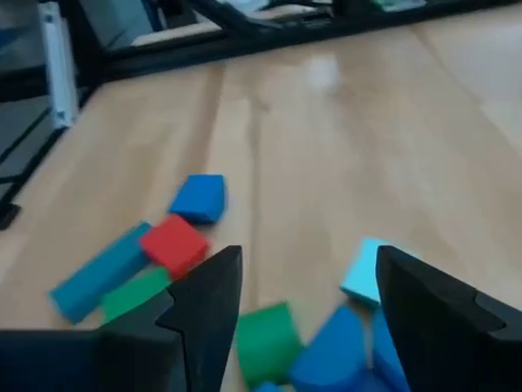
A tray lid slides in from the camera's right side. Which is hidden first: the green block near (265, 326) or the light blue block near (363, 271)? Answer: the light blue block
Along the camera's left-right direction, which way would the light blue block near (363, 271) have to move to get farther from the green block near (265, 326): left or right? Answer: right
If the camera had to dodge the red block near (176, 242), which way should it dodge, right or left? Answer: right
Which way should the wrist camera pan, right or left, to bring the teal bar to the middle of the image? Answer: left
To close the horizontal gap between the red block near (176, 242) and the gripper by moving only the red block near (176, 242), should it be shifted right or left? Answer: right
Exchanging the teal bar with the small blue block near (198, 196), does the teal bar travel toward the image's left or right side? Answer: right
